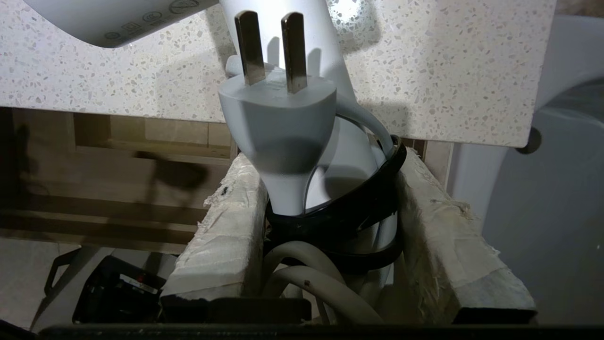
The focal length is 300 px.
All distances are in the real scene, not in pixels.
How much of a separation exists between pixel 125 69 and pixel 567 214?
1031mm

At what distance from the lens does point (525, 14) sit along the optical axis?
9.80 inches

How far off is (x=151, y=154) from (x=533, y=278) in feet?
3.611

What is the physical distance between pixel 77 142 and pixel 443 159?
2.803ft

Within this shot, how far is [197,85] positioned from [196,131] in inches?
26.08

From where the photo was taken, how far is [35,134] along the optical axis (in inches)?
34.48

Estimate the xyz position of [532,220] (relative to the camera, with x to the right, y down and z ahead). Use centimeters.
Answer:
(61.1, 12.9, 80.0)

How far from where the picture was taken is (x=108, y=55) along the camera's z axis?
0.881 ft

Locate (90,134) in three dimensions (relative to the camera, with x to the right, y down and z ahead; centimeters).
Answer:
(-55.9, -9.9, 79.5)

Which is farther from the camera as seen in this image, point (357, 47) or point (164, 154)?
point (164, 154)

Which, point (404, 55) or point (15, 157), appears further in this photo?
point (15, 157)

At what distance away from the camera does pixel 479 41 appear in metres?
0.252

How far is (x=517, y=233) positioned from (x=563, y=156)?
0.229m

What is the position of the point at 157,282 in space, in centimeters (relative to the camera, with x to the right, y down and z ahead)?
(-45.7, 34.7, 95.0)

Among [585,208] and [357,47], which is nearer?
[357,47]

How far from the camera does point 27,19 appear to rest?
0.884ft

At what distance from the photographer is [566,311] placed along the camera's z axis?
83.4cm

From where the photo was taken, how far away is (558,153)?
77.4cm

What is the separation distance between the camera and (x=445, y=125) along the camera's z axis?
0.262m

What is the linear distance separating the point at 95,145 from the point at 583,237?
1.336m

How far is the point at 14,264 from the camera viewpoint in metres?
1.237
